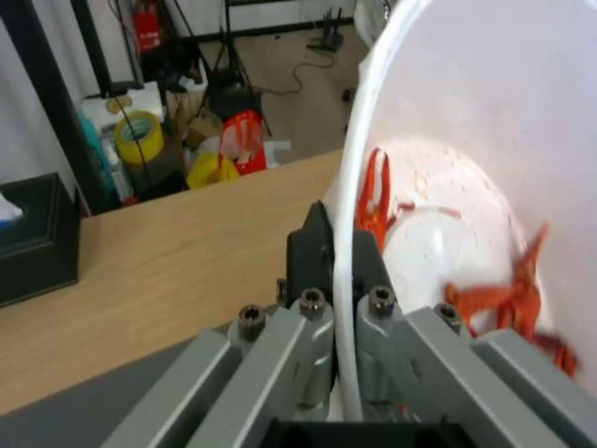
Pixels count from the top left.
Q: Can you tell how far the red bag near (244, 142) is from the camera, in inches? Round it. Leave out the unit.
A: 65
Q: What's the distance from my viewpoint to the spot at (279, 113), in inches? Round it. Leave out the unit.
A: 88
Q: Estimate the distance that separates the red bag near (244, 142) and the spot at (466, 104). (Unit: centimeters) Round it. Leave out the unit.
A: 154
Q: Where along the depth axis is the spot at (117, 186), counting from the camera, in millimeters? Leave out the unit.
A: 852
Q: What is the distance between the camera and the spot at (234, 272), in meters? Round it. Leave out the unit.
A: 0.57
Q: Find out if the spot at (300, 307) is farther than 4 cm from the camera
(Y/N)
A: Y
